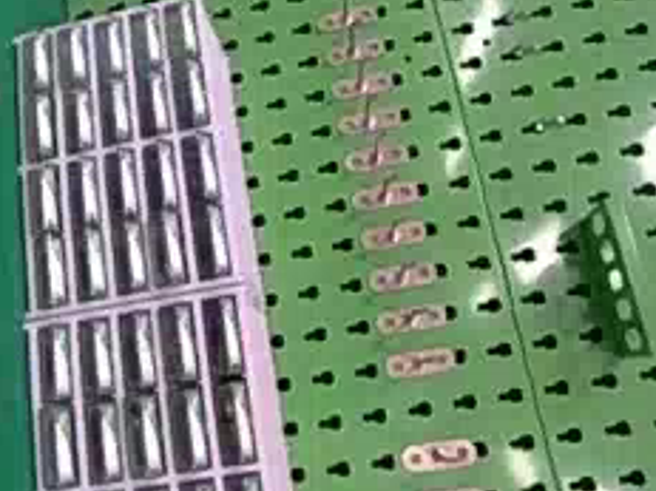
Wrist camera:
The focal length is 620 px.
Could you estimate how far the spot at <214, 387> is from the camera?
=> 55.7 cm
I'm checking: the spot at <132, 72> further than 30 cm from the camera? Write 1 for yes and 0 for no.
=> 1
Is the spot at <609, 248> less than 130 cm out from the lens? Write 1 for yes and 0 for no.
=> 1
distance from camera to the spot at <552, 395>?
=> 69.2 cm
